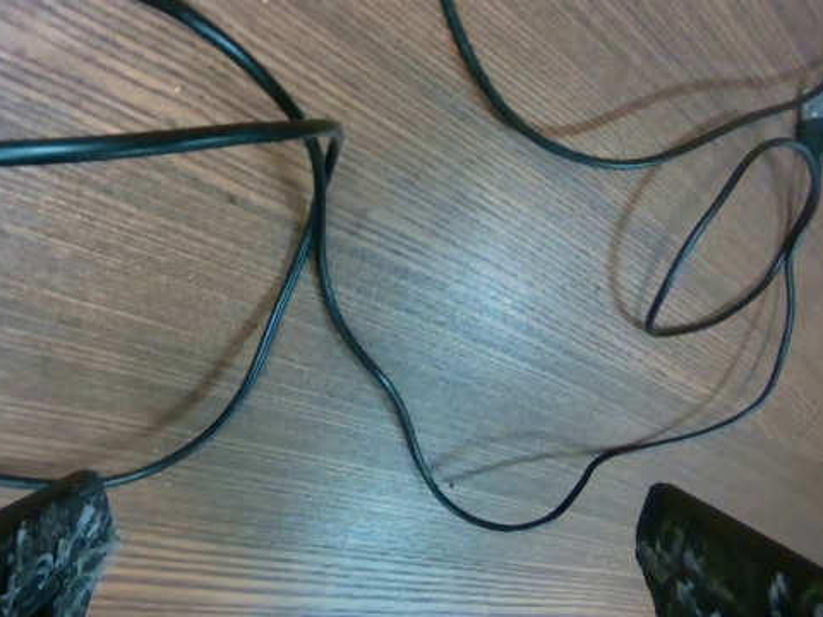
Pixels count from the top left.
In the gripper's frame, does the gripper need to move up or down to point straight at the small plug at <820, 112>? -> up
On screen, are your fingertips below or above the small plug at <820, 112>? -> below
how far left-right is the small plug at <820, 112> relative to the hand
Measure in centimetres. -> right 19.5 cm
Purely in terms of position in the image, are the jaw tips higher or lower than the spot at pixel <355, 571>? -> higher
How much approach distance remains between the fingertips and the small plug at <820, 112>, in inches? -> 7.4 in
